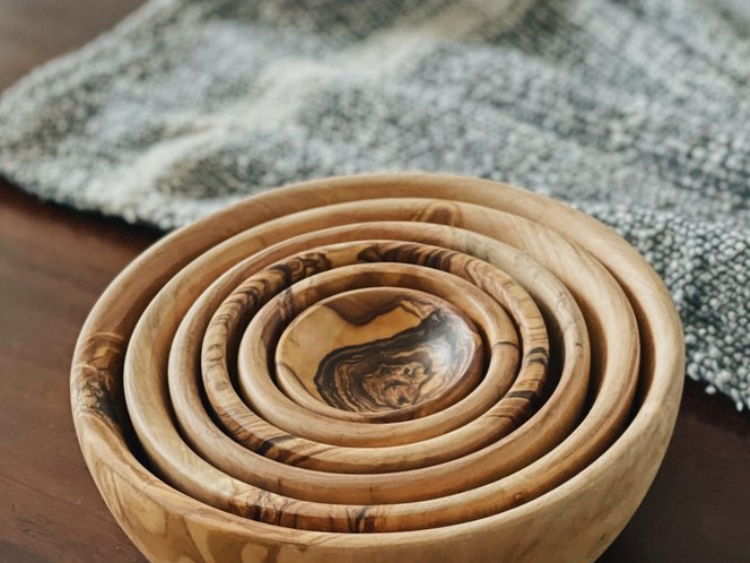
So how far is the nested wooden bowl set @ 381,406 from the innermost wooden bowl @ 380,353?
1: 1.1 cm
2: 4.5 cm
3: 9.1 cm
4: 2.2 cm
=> 4
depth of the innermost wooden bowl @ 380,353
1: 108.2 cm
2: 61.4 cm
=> 2
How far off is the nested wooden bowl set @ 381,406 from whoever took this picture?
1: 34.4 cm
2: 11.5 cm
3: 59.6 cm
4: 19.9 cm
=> 3
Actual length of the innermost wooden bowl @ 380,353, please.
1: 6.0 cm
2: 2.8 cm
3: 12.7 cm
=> 1
